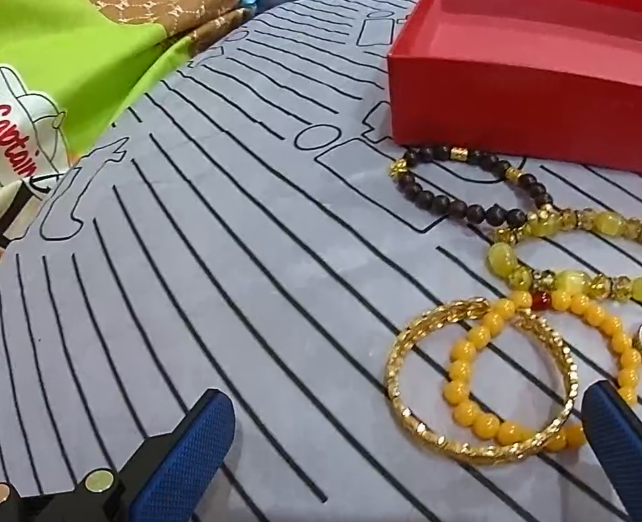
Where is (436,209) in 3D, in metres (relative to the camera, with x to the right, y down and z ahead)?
(0.048, -0.022, 0.172)

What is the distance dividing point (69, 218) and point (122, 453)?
153 mm

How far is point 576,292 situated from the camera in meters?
0.132

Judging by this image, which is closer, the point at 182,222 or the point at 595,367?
the point at 595,367

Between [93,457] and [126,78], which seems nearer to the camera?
[93,457]

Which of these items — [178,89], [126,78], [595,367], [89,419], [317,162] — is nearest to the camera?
[595,367]

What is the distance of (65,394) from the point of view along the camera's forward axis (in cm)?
14.9

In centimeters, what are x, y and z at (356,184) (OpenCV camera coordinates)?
(1.6, -3.6, 19.6)

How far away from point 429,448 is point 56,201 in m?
0.257

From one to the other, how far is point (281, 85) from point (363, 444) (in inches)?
9.61

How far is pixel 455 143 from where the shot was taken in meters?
0.196

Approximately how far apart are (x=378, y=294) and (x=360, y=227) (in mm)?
36

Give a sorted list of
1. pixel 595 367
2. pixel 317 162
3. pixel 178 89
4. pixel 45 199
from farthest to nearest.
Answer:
pixel 178 89
pixel 45 199
pixel 317 162
pixel 595 367

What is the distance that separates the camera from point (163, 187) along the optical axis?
22.2 centimetres

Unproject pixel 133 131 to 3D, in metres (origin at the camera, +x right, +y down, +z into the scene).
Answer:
(-0.139, -0.091, 0.278)

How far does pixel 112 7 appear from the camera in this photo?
0.363 m

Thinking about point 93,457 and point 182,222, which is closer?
point 93,457

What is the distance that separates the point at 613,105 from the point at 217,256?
0.188 m

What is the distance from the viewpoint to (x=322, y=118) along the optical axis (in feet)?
0.792

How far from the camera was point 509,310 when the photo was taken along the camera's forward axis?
13.5 centimetres

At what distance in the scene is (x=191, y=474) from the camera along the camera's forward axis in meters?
0.092

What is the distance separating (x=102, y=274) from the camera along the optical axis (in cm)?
18.8

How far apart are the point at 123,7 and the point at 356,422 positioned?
469 millimetres
